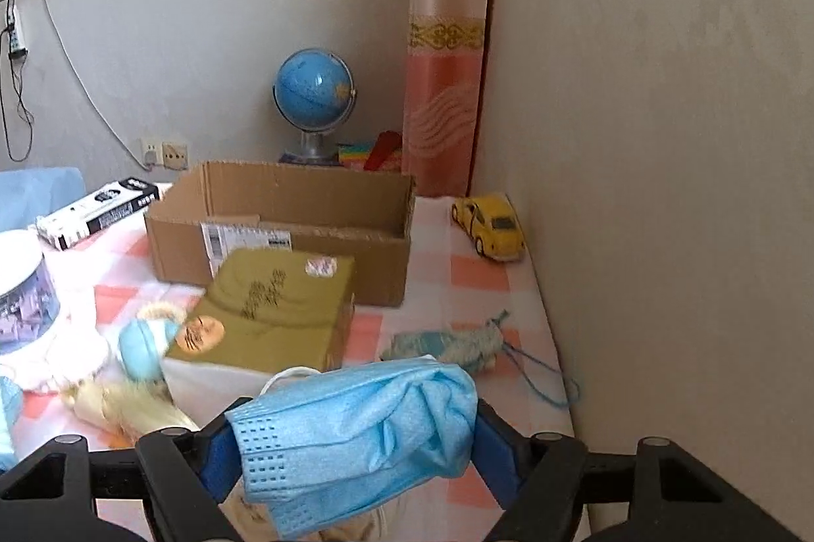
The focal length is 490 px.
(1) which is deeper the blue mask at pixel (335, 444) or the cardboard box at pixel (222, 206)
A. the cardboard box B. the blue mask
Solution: A
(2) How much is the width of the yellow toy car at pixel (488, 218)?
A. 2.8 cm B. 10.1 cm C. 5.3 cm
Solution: C
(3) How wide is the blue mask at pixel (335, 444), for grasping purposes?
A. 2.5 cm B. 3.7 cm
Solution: B
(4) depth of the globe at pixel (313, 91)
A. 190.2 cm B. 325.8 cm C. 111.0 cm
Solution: C
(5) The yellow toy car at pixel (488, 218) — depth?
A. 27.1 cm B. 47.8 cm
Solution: B
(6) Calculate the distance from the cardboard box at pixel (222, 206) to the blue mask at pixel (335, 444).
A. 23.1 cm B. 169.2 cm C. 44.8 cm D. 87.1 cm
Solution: C
